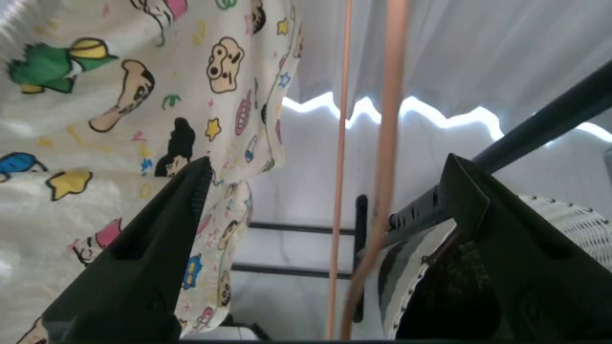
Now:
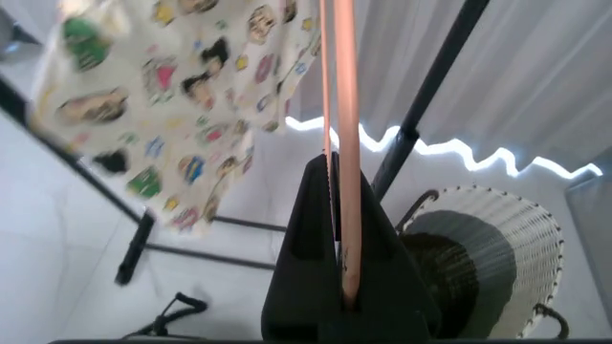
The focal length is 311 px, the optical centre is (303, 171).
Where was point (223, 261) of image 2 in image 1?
[234, 268]
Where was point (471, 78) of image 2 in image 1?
[507, 43]
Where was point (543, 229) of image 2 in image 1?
[594, 239]
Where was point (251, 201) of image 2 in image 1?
[257, 199]
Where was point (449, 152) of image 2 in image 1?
[473, 121]
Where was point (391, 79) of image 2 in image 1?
[407, 50]
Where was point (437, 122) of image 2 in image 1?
[461, 92]
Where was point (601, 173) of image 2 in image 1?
out of view
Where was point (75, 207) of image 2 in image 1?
hidden
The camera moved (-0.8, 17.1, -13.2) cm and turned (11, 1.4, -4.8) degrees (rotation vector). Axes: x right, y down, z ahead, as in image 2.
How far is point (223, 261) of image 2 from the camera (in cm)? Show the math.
In image 1: (234, 268)
Lens distortion: small
Corrected for the turn = (234, 268) rotated by (-11, -1.4, 4.8) degrees = (209, 332)
Disparity in y = 332 − 261 = 71 px
Pixels from centre = 332 − 171 = 161 px
Depth = (focal length × move down − pixels from centre × move ahead) ÷ disparity = (311 × 17.1 − 161 × (-13.2)) ÷ 71 = (5318.1 − (-2125.2)) ÷ 71 = 7443.3 ÷ 71 = 104.8 cm
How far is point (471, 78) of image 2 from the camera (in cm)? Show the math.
In image 1: (507, 43)
Lens distortion: small
Corrected for the turn = (507, 43) rotated by (-11, -1.4, 4.8) degrees = (493, 125)
Disparity in y = 125 − 78 = 47 px
Pixels from centre = 125 − 171 = -46 px
Depth = (focal length × move down − pixels from centre × move ahead) ÷ disparity = (311 × 17.1 − (-46) × (-13.2)) ÷ 47 = (5318.1 − 607.2) ÷ 47 = 4710.9 ÷ 47 = 100.2 cm
